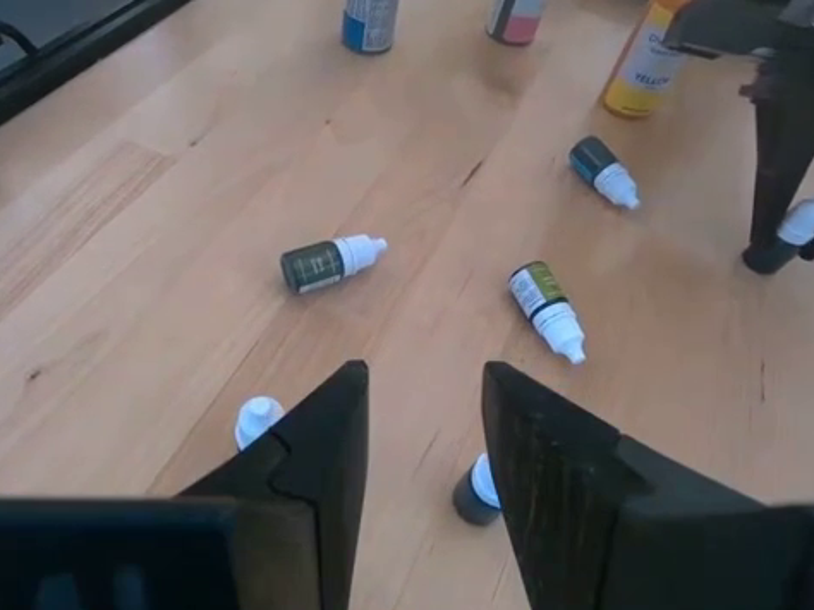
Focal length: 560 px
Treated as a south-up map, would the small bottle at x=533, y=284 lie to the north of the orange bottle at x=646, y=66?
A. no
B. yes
B
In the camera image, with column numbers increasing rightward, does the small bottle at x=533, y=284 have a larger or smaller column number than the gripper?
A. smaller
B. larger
B
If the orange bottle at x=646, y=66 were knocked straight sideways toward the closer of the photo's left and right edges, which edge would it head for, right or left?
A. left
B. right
B
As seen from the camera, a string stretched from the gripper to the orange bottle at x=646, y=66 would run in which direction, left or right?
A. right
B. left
A
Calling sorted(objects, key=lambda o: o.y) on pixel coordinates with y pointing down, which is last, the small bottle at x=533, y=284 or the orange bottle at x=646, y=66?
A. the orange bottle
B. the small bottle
B
